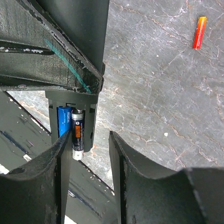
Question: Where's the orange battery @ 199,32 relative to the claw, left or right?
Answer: Pretty sure it's right.

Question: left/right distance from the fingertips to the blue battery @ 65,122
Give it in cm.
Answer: Maybe 1.9 centimeters to the left.

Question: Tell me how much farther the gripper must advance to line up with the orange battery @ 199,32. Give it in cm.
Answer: 17.2 centimeters in the pointing direction.

